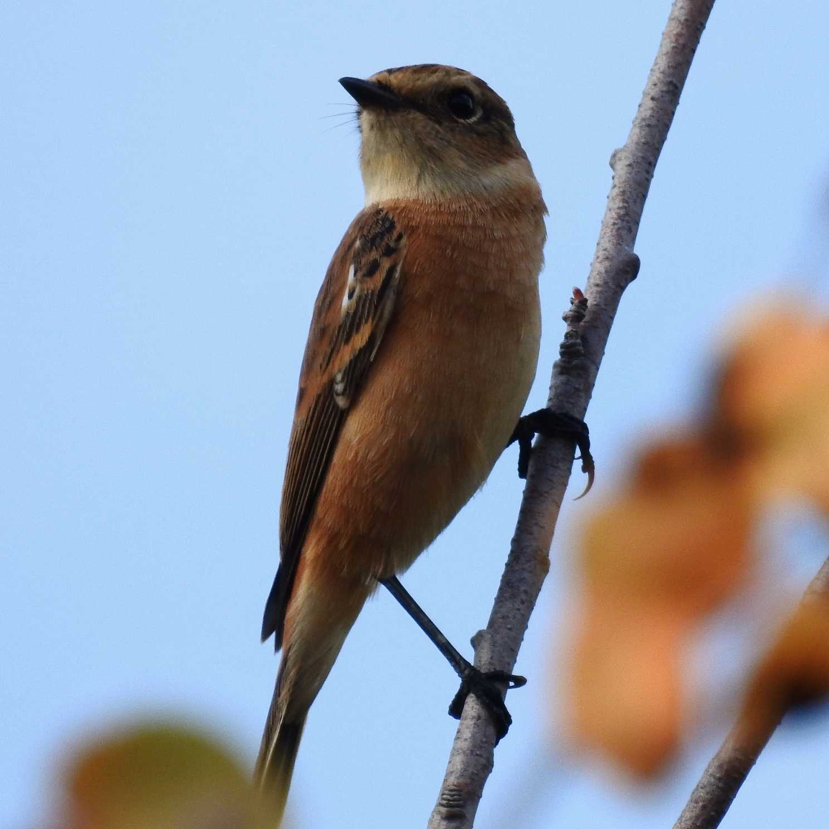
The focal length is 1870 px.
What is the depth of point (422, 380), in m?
0.281
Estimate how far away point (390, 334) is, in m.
0.290
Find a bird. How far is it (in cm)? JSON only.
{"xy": [403, 379], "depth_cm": 28.4}
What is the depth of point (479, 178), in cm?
30.4
